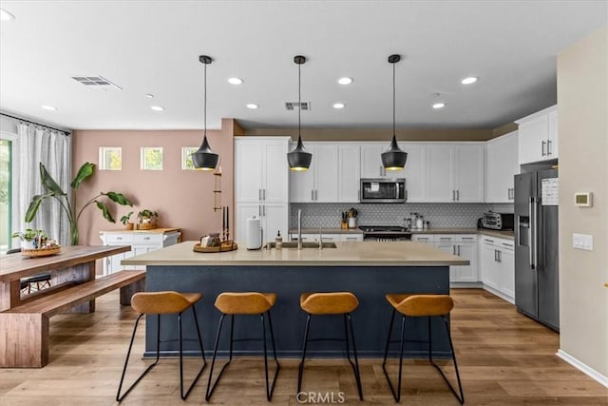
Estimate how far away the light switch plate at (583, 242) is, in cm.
256.2
